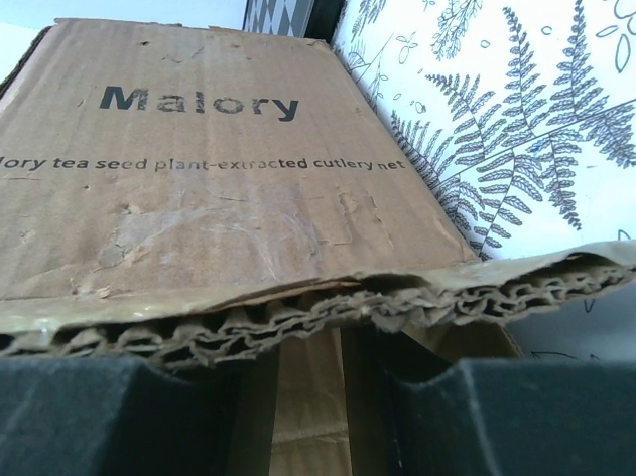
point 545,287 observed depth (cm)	7.9
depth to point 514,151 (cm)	12.4
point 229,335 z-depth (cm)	7.9
